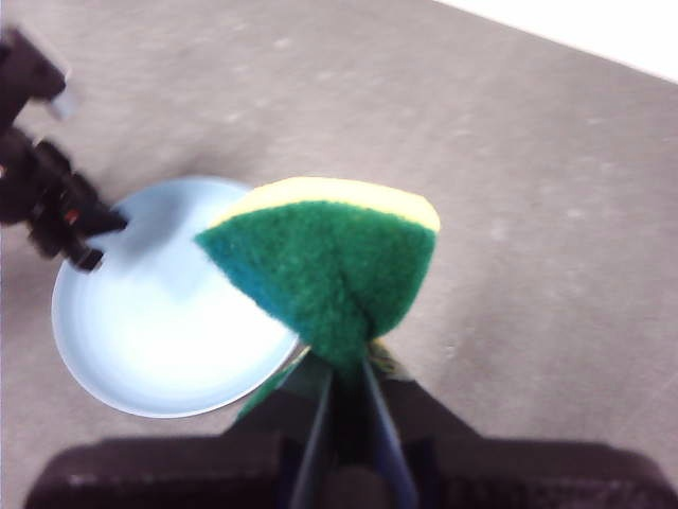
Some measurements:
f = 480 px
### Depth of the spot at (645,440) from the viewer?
15.2 inches or so.

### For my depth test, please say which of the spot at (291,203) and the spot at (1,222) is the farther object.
The spot at (1,222) is further.

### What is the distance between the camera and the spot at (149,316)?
Approximately 16.1 inches.

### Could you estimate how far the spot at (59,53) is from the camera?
It's roughly 23.5 inches from the lens.

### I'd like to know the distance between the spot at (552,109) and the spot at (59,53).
Somewhere around 24.1 inches.

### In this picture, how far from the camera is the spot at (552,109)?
23.0 inches, roughly.

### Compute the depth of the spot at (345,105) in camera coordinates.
The spot at (345,105) sits about 22.6 inches away.

